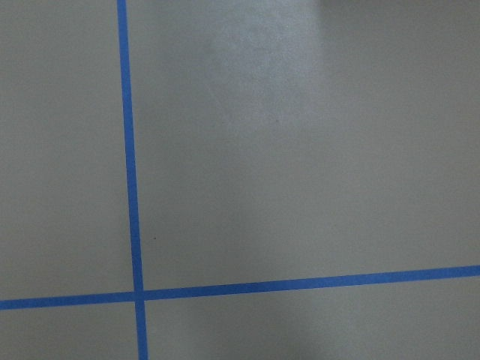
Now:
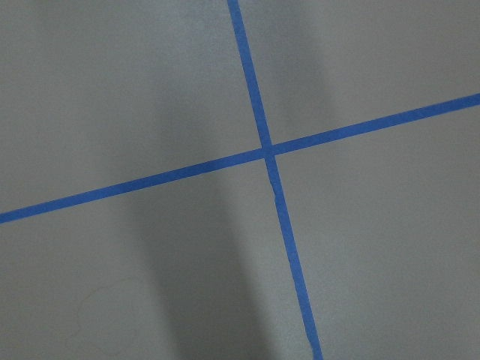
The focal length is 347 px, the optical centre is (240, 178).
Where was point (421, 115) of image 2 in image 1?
out of view
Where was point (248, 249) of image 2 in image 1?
out of view
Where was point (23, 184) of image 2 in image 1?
[277, 255]
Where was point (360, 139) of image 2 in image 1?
out of view
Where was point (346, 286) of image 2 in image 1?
out of view
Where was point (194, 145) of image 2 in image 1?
[468, 245]
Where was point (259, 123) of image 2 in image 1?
out of view
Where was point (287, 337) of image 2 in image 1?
out of view
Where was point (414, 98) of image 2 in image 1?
out of view
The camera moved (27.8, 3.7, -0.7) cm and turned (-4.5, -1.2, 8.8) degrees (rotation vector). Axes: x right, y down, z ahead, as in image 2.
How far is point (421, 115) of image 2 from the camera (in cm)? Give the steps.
Match in image 1: out of view, so can't triangulate
Depth by eye ≈ 31.8 cm
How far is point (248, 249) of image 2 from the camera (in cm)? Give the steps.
Match in image 1: out of view, so can't triangulate
Depth by eye ≈ 33.9 cm
